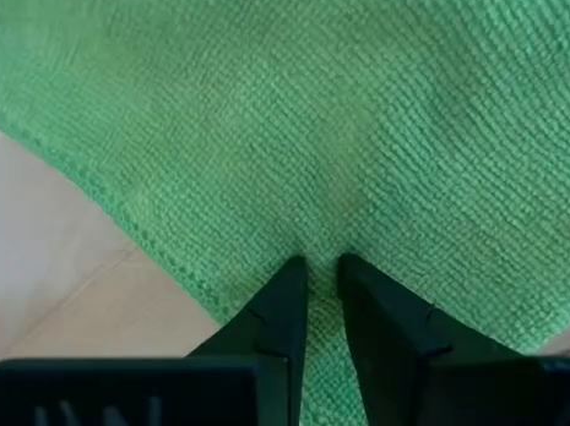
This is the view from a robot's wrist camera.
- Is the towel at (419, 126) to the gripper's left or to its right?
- From what I can see, right.
